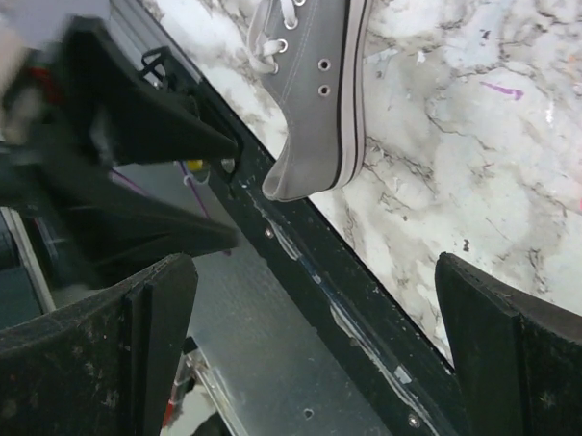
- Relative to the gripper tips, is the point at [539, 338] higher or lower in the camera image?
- lower
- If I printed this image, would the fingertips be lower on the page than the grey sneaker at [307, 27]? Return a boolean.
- true
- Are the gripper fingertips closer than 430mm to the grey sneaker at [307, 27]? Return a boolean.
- true
